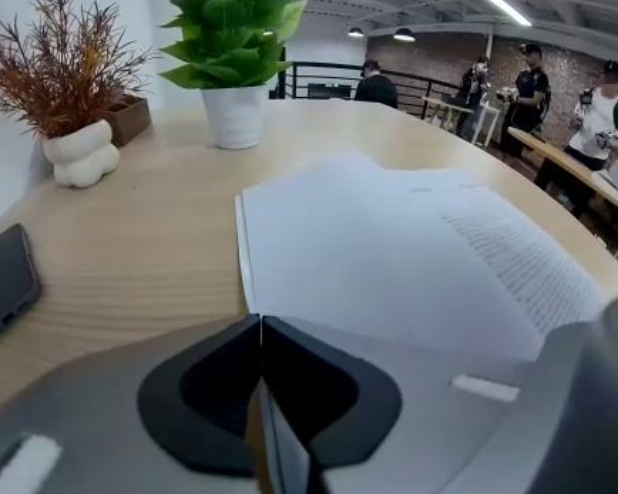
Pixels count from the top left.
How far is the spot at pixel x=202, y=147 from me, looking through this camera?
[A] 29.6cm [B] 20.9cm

A

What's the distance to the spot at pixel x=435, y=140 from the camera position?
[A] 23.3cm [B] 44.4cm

B

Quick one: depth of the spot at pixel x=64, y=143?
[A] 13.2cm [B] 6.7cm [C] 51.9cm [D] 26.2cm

A

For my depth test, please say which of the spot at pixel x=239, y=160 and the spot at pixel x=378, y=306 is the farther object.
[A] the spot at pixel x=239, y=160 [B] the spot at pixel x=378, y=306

A

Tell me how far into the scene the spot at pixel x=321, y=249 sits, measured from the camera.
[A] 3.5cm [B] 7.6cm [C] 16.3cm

C

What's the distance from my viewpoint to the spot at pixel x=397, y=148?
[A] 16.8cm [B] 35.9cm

B

